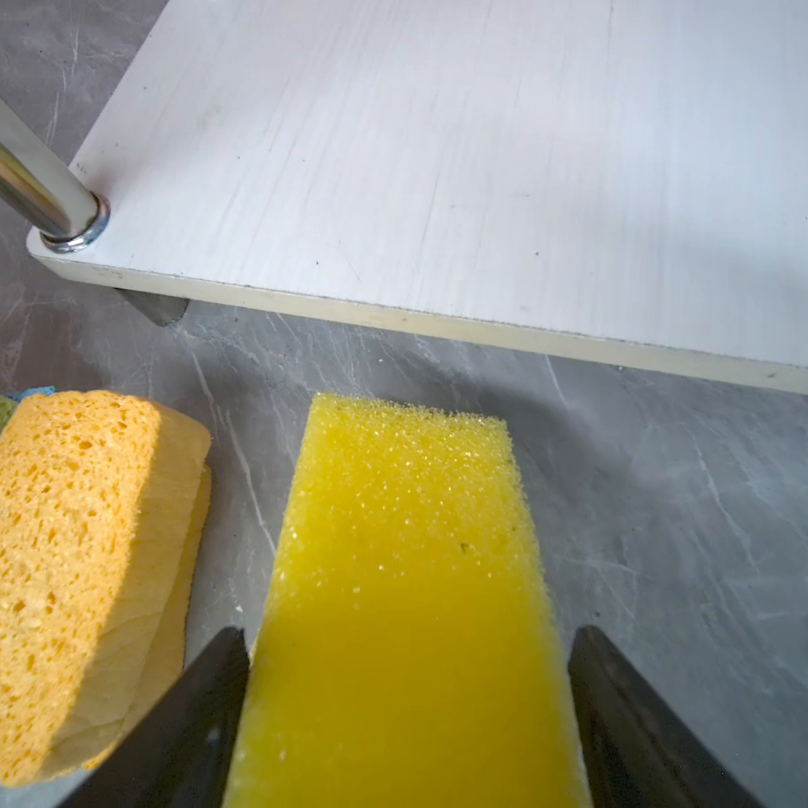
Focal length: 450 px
Question: The yellow sponge at column 399, row 560: offset from the fingertips, in the hand frame, in millimeters? Return JSON. Positive means right and down and forward.
Answer: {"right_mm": -3, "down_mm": 0, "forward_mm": 23}

